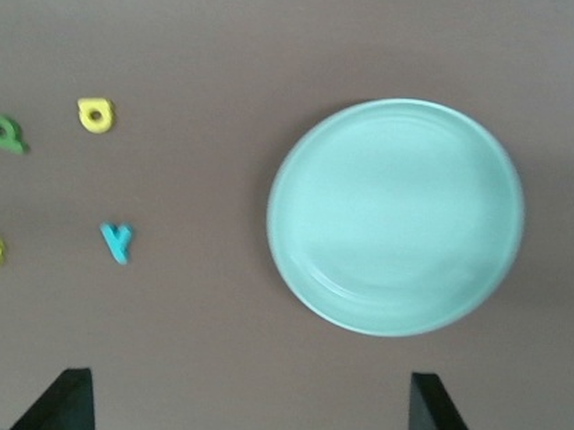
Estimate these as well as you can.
> the blue plate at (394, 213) relative to the jaws, all three axes please
99 mm right, 6 mm up, 284 mm forward.
